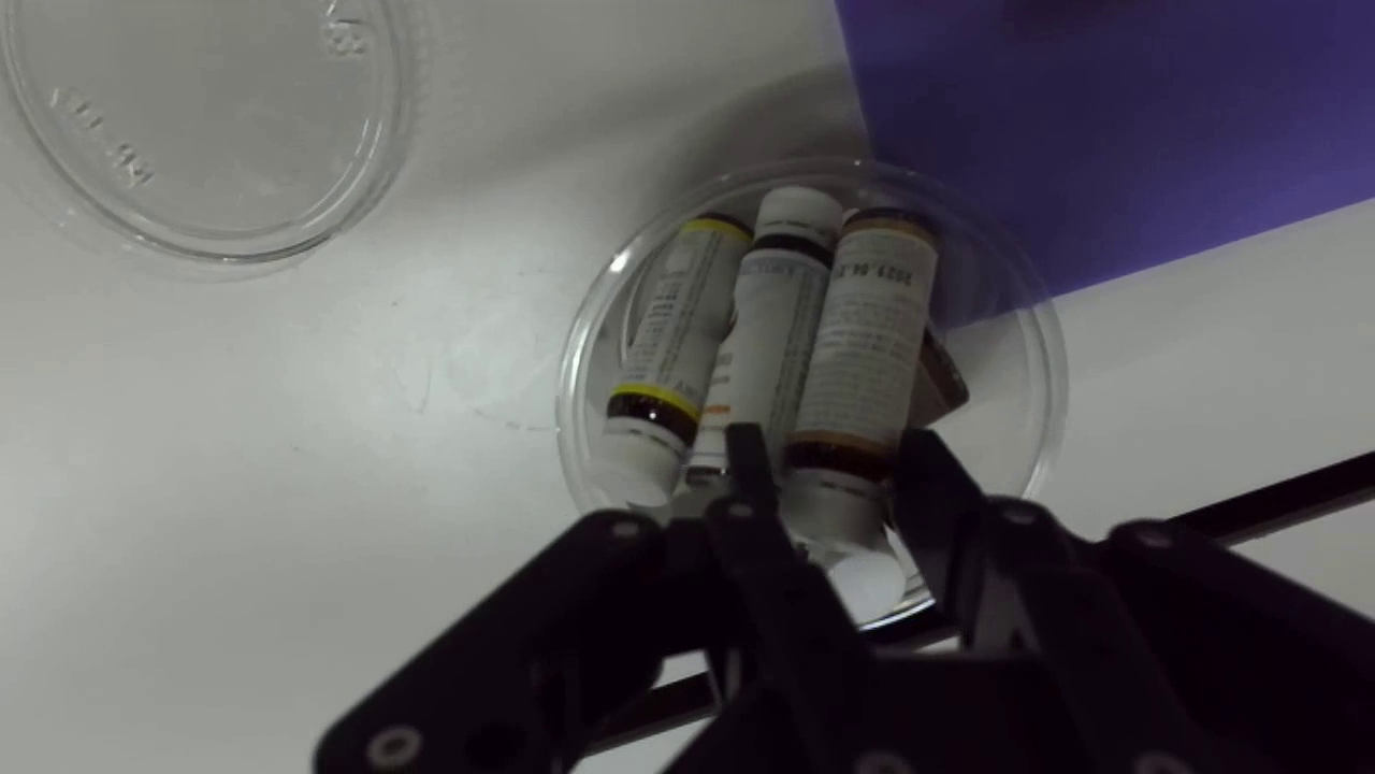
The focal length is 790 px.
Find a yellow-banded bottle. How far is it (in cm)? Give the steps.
Position in the image: (676, 332)
Opposite edges: (630, 347), (710, 371)
Apparent span = √((710 − 630)² + (371 − 347)²) = 84 px
True span ≈ 2.2 cm
Distance = focal length × true span / apparent span = 790 × 2.2 / 84 = 20.7 cm
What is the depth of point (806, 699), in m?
0.078
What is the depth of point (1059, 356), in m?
0.259
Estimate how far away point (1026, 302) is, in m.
0.252
